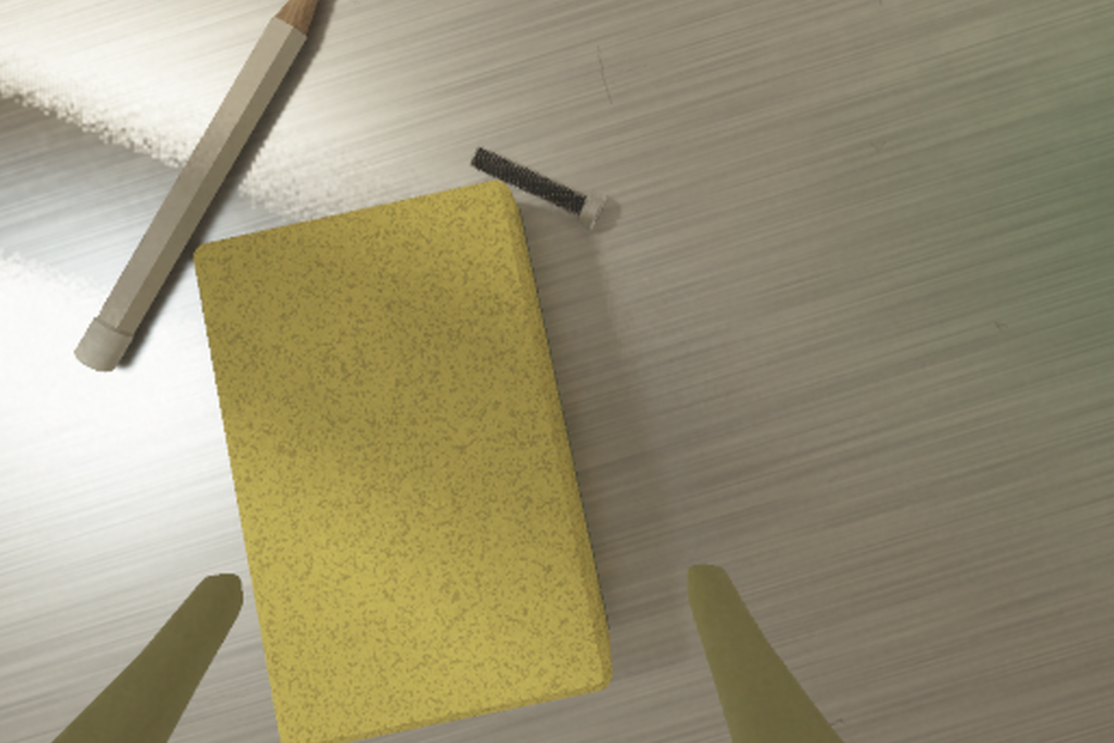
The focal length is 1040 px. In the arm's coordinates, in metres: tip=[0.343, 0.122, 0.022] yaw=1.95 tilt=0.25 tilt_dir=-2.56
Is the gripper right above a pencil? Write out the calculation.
Pencil: at (198, 181)
Where the gripper would land: (509, 495)
Gap right in the image ≈ -0.078 m
Gap up in the image ≈ 0.073 m
Image right, in the arm's axes = (cos(yaw), sin(yaw)) = (cos(1.95), sin(1.95)) = (-0.370, 0.929)
Image up, in the arm's axes = (-sin(yaw), cos(yaw)) = (-0.929, -0.370)
Move = gap right * image right + gap up * image up = -0.078 * (-0.370, 0.929) + 0.073 * (-0.929, -0.370) = (-0.039, -0.099) m
Target = tip + move = (0.343, 0.122) + (-0.039, -0.099) = (0.304, 0.023) m
Distance to move = sqrt((-0.039)^2 + (-0.099)^2) = 0.106 m
Lined up (within 0.02 m)? 0.106 >= 0.02, so no
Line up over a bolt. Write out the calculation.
Bolt: at (539, 185)
Where the gripper would land: (509, 495)
Gap right in the image ≈ 0.007 m
Gap up in the image ≈ 0.071 m
Image right, in the arm's axes = (cos(yaw), sin(yaw)) = (cos(1.95), sin(1.95)) = (-0.370, 0.929)
Image up, in the arm's axes = (-sin(yaw), cos(yaw)) = (-0.929, -0.370)
Move = gap right * image right + gap up * image up = 0.007 * (-0.370, 0.929) + 0.071 * (-0.929, -0.370) = (-0.069, -0.020) m
Target = tip + move = (0.343, 0.122) + (-0.069, -0.020) = (0.274, 0.102) m
Distance to move = sqrt((-0.069)^2 + (-0.020)^2) = 0.072 m
Lined up before moving (within 0.02 m)? 0.072 >= 0.02, so no
